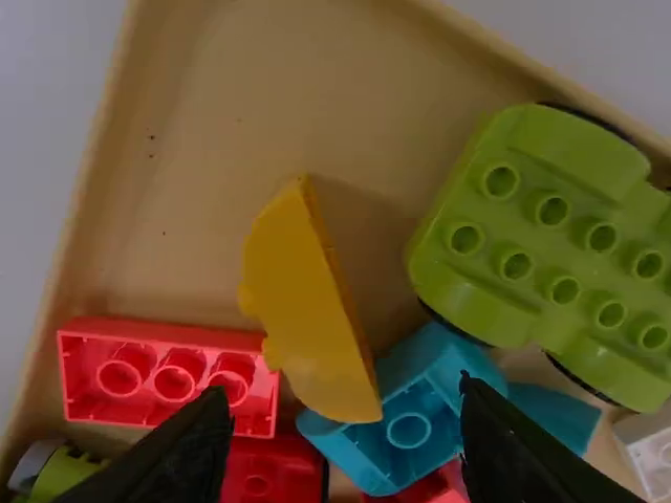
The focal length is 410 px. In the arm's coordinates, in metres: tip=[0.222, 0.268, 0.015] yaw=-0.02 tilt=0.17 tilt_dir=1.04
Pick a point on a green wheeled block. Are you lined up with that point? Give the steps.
Green wheeled block: at (545, 230)
Where the gripper would land: (343, 380)
Offset right in the image ≈ 0.051 m
Offset up in the image ≈ 0.036 m
Image right, in the arm's axes = (cos(yaw), sin(yaw)) = (cos(-0.02), sin(-0.02)) = (1.000, -0.020)
Image up, in the arm's axes = (-sin(yaw), cos(yaw)) = (0.020, 1.000)
Move = offset right × image right + offset up × image up = 0.051 × (1.000, -0.020) + 0.036 × (0.020, 1.000) = (0.052, 0.035) m
New position = tip + move = (0.222, 0.268) + (0.052, 0.035) = (0.274, 0.303) m
Distance to move = √(0.052² + 0.035²) = 0.063 m
Lined up (within 0.02 m)? 0.063 ≥ 0.02, so no
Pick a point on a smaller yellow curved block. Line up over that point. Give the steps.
Smaller yellow curved block: at (309, 314)
Where the gripper would land: (343, 380)
Offset right in the image ≈ -0.008 m
Offset up in the image ≈ 0.018 m
Image right, in the arm's axes = (cos(yaw), sin(yaw)) = (cos(-0.02), sin(-0.02)) = (1.000, -0.020)
Image up, in the arm's axes = (-sin(yaw), cos(yaw)) = (0.020, 1.000)
Move = offset right × image right + offset up × image up = -0.008 × (1.000, -0.020) + 0.018 × (0.020, 1.000) = (-0.008, 0.018) m
New position = tip + move = (0.222, 0.268) + (-0.008, 0.018) = (0.214, 0.286) m
Distance to move = √((-0.008)² + 0.018²) = 0.01970 m
Lined up before the move (within 0.02 m)? 0.01970 < 0.02, so yes
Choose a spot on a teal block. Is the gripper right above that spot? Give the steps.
Teal block: at (419, 418)
Where the gripper would land: (343, 380)
Offset right in the image ≈ 0.023 m
Offset up in the image ≈ -0.023 m
Image right, in the arm's axes = (cos(yaw), sin(yaw)) = (cos(-0.02), sin(-0.02)) = (1.000, -0.020)
Image up, in the arm's axes = (-sin(yaw), cos(yaw)) = (0.020, 1.000)
Move = offset right × image right + offset up × image up = 0.023 × (1.000, -0.020) + (-0.023) × (0.020, 1.000) = (0.023, -0.023) m
New position = tip + move = (0.222, 0.268) + (0.023, -0.023) = (0.245, 0.245) m
Distance to move = √(0.023² + (-0.023)²) = 0.033 m
Lined up (within 0.02 m)? 0.033 ≥ 0.02, so no
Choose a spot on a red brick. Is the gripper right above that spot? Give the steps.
Red brick: at (173, 367)
Where the gripper would land: (343, 380)
Offset right in the image ≈ -0.049 m
Offset up in the image ≈ -0.007 m, after correcting for the viewing angle (in raw pixels, the point is above the landing spot)
Image right, in the arm's axes = (cos(yaw), sin(yaw)) = (cos(-0.02), sin(-0.02)) = (1.000, -0.020)
Image up, in the arm's axes = (-sin(yaw), cos(yaw)) = (0.020, 1.000)
Move = offset right × image right + offset up × image up = -0.049 × (1.000, -0.020) + (-0.007) × (0.020, 1.000) = (-0.049, -0.006) m
New position = tip + move = (0.222, 0.268) + (-0.049, -0.006) = (0.173, 0.262) m
Distance to move = √((-0.049)² + (-0.006)²) = 0.049 m
Lined up (within 0.02 m)? 0.049 ≥ 0.02, so no
